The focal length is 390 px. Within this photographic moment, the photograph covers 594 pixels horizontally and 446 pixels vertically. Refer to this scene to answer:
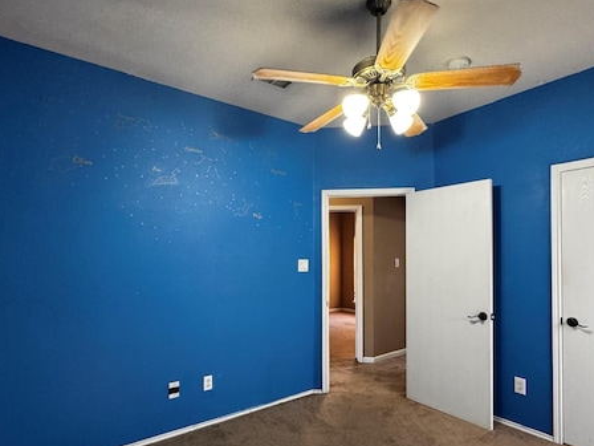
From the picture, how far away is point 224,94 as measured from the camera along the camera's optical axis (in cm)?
309

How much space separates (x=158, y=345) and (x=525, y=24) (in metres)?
3.02

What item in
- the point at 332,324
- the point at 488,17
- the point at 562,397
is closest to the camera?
the point at 488,17

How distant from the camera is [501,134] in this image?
3099 millimetres

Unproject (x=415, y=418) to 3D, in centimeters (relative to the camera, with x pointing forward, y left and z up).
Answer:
(300, -98, -161)

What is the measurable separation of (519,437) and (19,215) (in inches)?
143

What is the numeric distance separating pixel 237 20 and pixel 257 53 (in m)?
0.34

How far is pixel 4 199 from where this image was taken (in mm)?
2285

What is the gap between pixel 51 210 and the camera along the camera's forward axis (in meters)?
2.42

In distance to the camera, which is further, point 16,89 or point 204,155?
point 204,155

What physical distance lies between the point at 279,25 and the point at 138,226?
158cm

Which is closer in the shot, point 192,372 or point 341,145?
point 192,372

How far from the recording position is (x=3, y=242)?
226 cm

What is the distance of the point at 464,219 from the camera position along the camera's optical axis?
121 inches

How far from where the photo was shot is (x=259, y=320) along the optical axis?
10.8 ft

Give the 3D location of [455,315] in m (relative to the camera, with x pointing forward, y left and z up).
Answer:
(3.10, -1.32, -0.77)

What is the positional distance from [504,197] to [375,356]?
261 cm

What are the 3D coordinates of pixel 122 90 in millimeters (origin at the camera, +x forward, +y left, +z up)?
(2758, 1179, 885)

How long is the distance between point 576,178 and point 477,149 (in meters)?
0.84

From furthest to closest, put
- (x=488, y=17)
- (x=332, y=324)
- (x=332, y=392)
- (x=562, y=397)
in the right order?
(x=332, y=324) > (x=332, y=392) > (x=562, y=397) > (x=488, y=17)

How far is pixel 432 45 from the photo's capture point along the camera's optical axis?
7.61 ft

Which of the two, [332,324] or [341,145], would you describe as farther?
[332,324]

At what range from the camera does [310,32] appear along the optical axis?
2.22 metres
